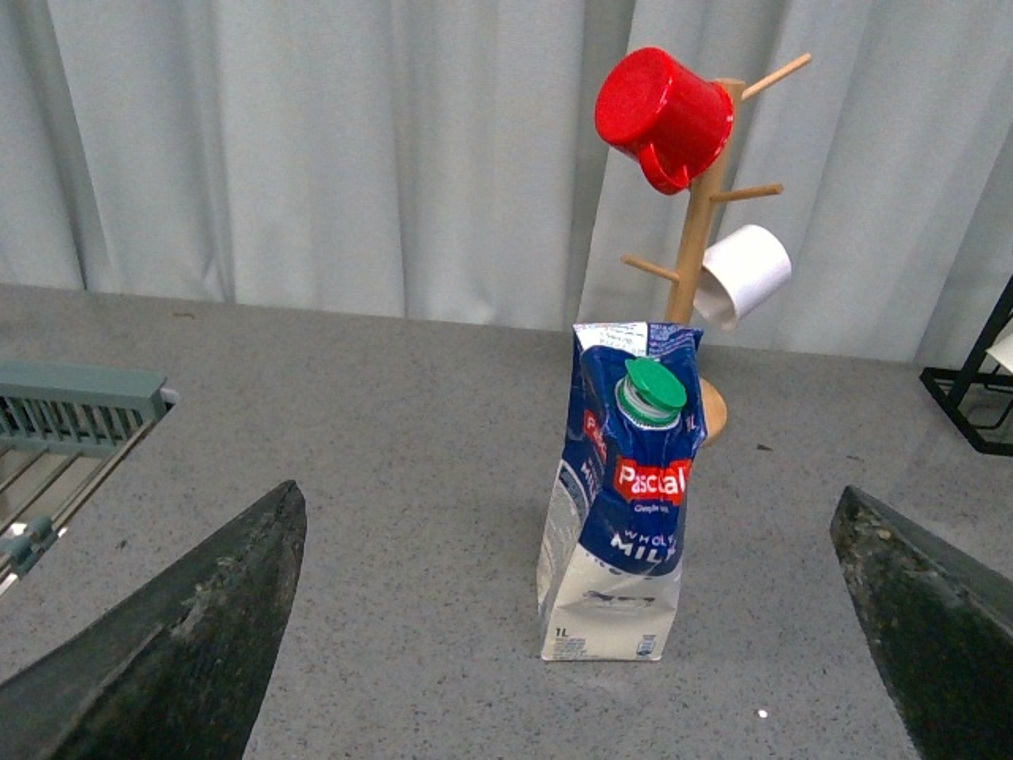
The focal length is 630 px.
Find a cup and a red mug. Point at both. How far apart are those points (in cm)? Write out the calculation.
Cup: pixel (747, 265), depth ~ 52.2 cm
Red mug: pixel (670, 117), depth ~ 40.3 cm
Gap in the image plane ~ 11.8 cm
Depth gap = 52.2 - 40.3 = 11.9 cm
Total distance = sqrt(gap in the image plane**2 + depth gap**2) = sqrt(11.8**2 + 11.9**2) = 16.8 cm
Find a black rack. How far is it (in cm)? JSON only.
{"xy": [947, 387], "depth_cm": 66.6}
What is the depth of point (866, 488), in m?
0.532
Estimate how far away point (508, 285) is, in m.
0.700
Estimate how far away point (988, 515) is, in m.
0.514
